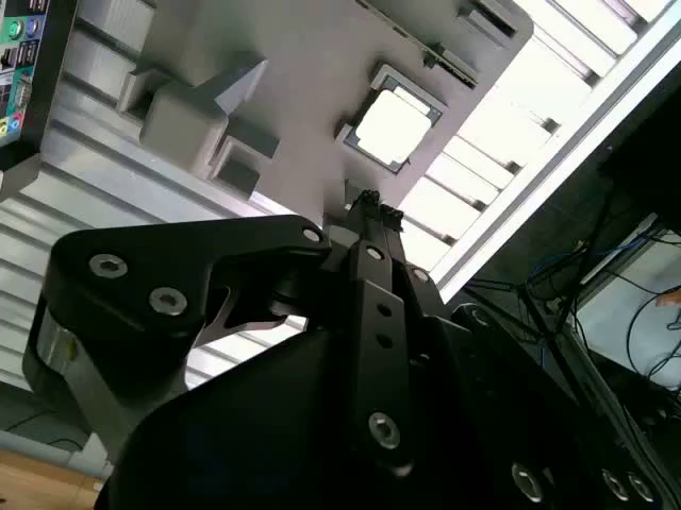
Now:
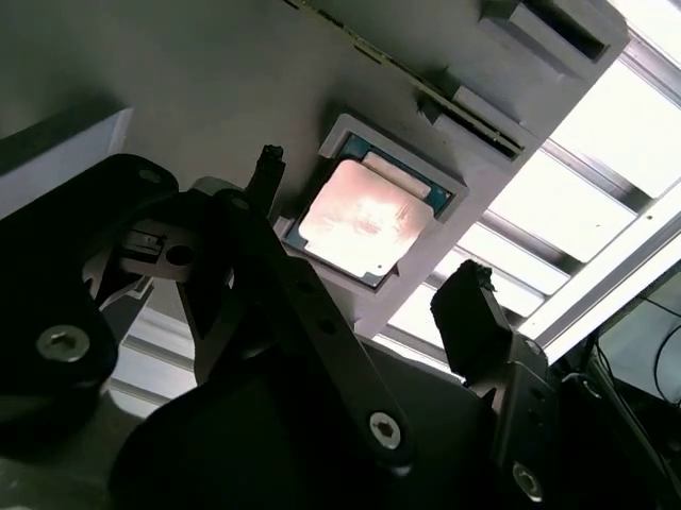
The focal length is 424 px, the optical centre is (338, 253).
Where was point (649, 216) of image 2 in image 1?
[557, 135]
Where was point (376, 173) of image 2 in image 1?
[400, 99]
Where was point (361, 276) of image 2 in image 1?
[389, 164]
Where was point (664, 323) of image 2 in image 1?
[635, 299]
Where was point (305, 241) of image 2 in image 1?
[358, 139]
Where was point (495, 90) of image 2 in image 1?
[465, 55]
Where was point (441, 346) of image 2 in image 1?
[434, 226]
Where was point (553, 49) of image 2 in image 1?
[491, 32]
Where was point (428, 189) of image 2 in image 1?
[428, 109]
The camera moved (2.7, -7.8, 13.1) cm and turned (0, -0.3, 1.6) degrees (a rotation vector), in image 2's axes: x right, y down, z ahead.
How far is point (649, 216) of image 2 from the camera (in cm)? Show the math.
Same point in image 1: (557, 135)
Lens distortion: small
Corrected for the turn = (557, 135) rotated by (0, 0.3, -1.6) degrees = (556, 129)
Shift in x = 556 − 649 = -93 px
Pixels from centre = 556 − 338 = 218 px
Depth = (focal length × move right − pixels from centre × move ahead) / shift = (424 × 2.7 − 218 × 13.1) / (-93) = (1144.8 − 2855.8) / (-93) = -1711 / (-93) = 18.4 cm
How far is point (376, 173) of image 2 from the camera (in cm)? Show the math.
Same point in image 1: (400, 99)
Lens distortion: small
Corrected for the turn = (400, 99) rotated by (0, 0.3, -1.6) degrees = (398, 97)
Shift in y = 97 − 173 = -76 px
Pixels from centre = 97 − 253 = -156 px
Depth = (focal length × move down − pixels from centre × move ahead) / shift = (424 × (-7.8) − (-156) × 13.1) / (-76) = (-3307.2 − (-2043.6)) / (-76) = -1263.6 / (-76) = 16.6 cm
